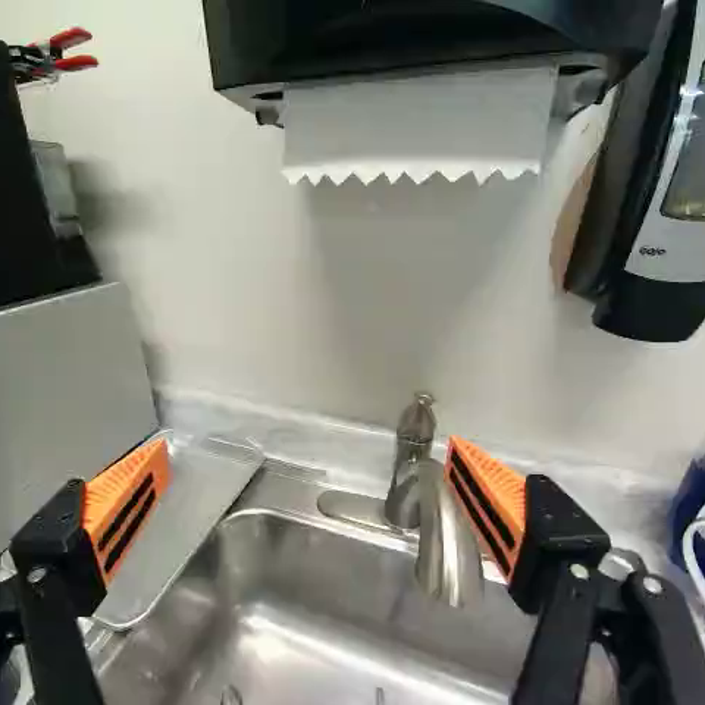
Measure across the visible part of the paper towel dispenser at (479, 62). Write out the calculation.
Actual span ≈ 26.7 cm
Edge pixels: (212, 62), (638, 62)
Span in the image = 638 − 212 = 426 px
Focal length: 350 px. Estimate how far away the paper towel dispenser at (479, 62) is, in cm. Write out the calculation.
Distance = focal length × actual span / span in the image = 350 × 26.7 / 426 = 21.9 cm
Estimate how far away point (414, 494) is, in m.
0.433
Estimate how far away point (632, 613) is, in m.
0.095
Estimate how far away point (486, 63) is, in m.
0.203
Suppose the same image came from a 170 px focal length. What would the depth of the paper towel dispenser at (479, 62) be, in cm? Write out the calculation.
Distance = focal length × actual span / span in the image = 170 × 26.7 / 426 = 10.7 cm
